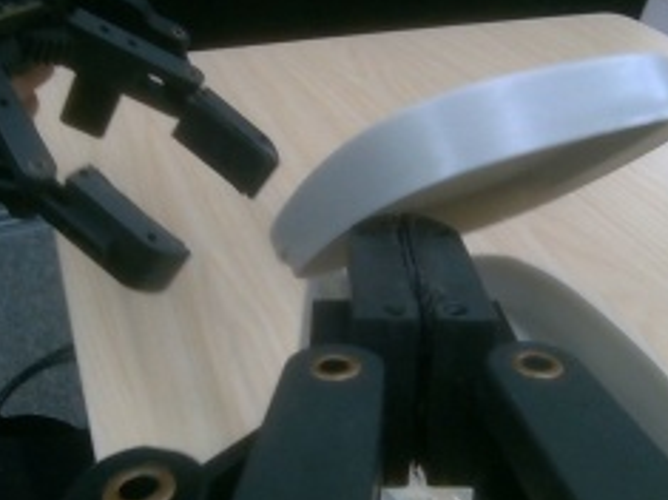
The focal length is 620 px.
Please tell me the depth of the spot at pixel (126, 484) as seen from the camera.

5.7 cm

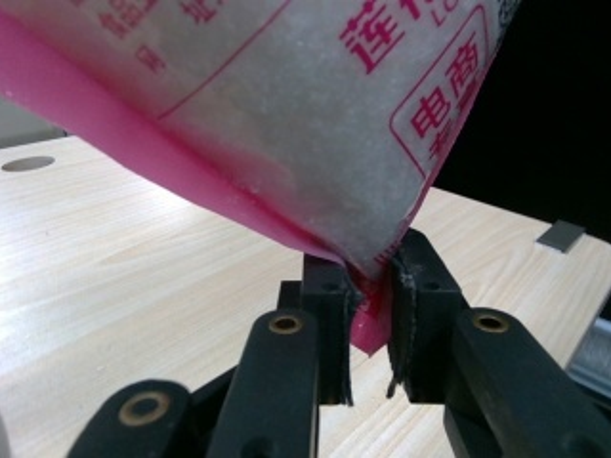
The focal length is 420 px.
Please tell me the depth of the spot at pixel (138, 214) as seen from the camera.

33.1 cm

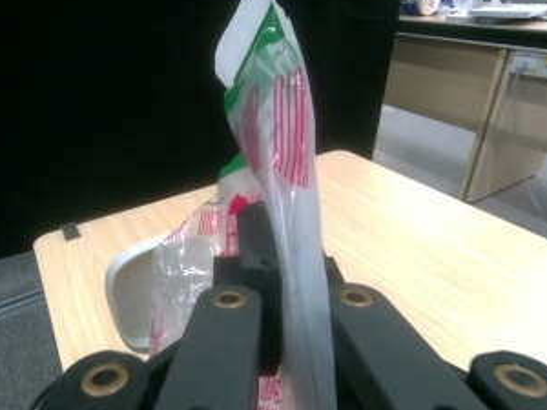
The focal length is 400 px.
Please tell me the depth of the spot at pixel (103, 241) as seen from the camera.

52.6 cm

